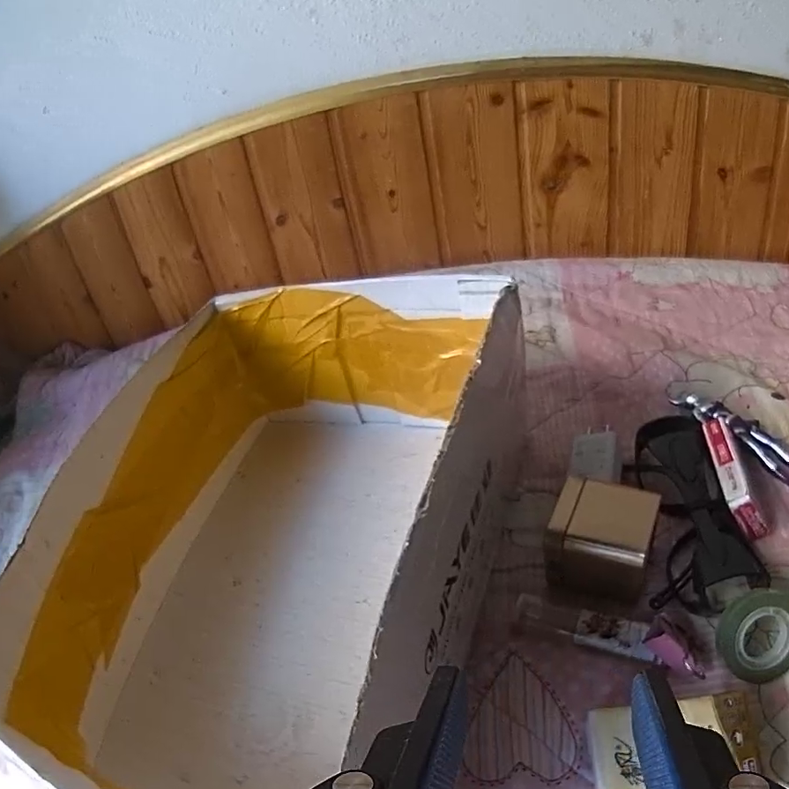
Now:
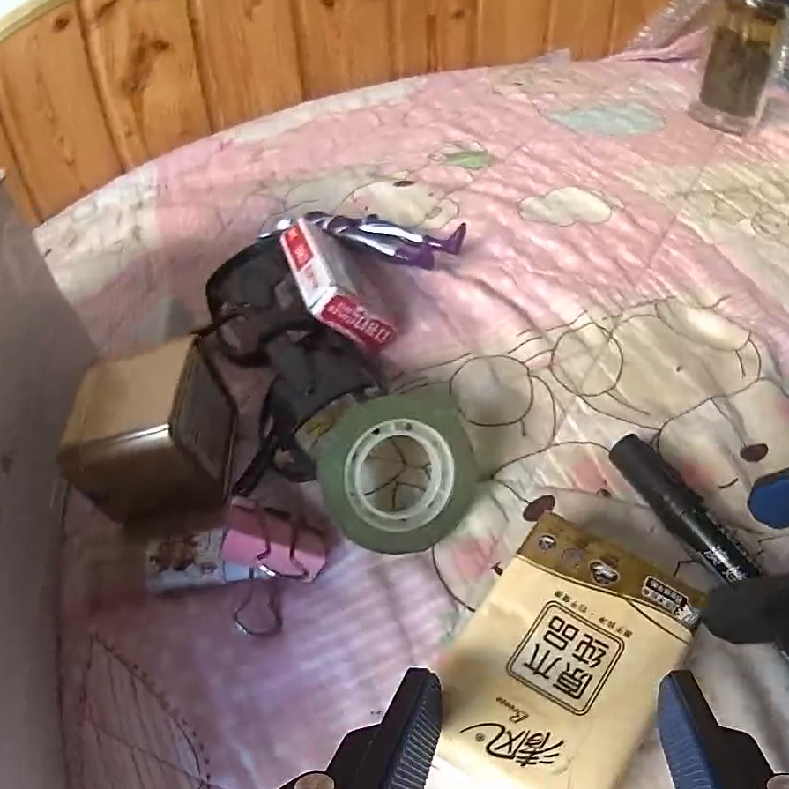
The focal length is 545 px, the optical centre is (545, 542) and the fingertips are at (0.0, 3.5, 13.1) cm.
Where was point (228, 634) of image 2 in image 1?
[623, 689]
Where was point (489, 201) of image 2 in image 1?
out of view
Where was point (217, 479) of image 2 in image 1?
[638, 589]
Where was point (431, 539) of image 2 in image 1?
[764, 679]
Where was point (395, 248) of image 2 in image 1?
[775, 464]
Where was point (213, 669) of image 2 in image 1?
[609, 707]
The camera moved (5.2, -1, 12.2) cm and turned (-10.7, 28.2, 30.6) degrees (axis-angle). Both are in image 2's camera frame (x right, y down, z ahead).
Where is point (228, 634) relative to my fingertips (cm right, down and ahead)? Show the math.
In image 1: (623, 689)
Lens distortion: too large to triangulate
Depth ≈ 15.1 cm
Right of the camera ≈ -10.1 cm
Down from the camera ≈ 2.9 cm
From the fingertips = (right, down, depth) - fingertips = (-10.1, 2.9, 15.1) - (0.0, 3.5, 13.1) = (-10.1, -0.6, 2.0) cm
Would the fingertips close on that exact spot? no
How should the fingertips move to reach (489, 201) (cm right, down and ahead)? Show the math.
In image 1: out of view, so can't triangulate
Depth ≈ 25.8 cm
Right of the camera ≈ -3.1 cm
Down from the camera ≈ -18.9 cm
From the fingertips = (right, down, depth) - fingertips = (-3.1, -18.9, 25.8) - (0.0, 3.5, 13.1) = (-3.1, -22.4, 12.7) cm
Would the fingertips close on that exact spot? no
